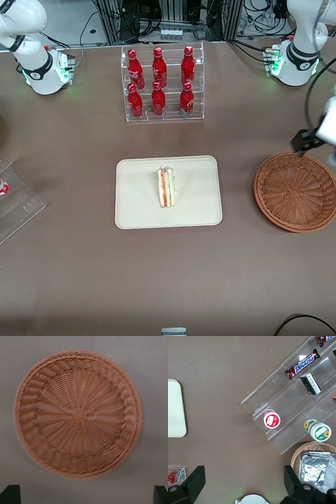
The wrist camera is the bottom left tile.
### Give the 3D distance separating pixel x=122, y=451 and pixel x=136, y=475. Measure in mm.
about 98mm

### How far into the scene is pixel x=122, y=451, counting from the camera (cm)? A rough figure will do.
about 51cm

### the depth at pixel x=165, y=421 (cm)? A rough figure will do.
about 53cm

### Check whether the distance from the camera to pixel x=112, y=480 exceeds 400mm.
yes

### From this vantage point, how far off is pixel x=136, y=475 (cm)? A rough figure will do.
about 57cm

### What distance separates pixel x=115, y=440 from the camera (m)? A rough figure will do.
about 0.54m

